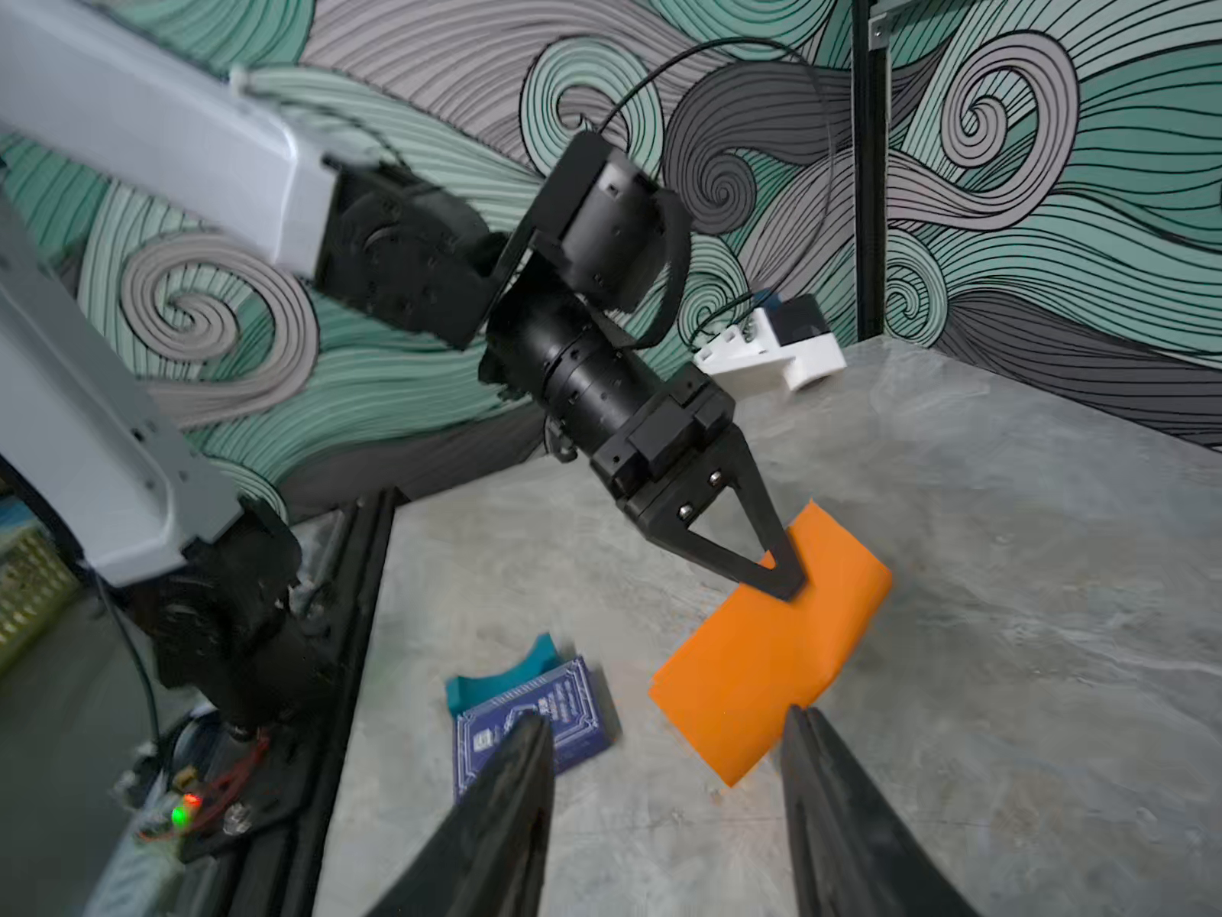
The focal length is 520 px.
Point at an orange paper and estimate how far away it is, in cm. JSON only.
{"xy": [767, 654], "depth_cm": 23.4}
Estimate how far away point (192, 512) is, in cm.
32.2
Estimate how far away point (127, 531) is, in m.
0.297
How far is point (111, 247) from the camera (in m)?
0.502
